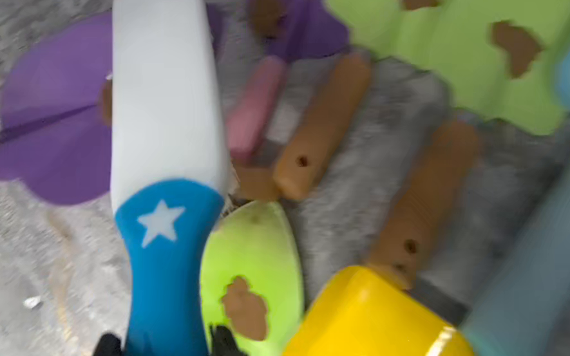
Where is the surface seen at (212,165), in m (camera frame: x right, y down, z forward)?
(-0.020, -0.003, 0.116)

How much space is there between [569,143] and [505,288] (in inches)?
3.22

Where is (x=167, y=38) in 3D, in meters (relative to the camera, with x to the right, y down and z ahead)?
(-0.039, -0.043, 0.135)

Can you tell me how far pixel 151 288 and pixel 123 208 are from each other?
2.5cm

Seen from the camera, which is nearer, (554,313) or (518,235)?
(554,313)

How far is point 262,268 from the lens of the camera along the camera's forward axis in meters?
0.247

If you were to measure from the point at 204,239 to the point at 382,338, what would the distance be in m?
0.153

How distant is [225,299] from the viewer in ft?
0.827

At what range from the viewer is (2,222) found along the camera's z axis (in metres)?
0.266

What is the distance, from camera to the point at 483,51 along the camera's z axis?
26.1cm

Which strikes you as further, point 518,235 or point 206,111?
point 518,235

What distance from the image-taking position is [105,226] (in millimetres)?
262

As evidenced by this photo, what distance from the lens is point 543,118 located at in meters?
0.260

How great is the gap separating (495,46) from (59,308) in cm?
28.8

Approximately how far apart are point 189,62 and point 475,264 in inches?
7.25

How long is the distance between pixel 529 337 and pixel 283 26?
181 mm

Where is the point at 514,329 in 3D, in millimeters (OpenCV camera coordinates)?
(88, 56, 222)

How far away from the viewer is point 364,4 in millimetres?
266

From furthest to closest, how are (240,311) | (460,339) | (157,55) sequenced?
(240,311) → (460,339) → (157,55)

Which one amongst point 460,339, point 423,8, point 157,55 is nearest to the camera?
point 157,55

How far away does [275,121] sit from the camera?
268mm

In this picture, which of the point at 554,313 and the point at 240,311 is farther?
the point at 240,311

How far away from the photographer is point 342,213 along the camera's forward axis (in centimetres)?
25.9
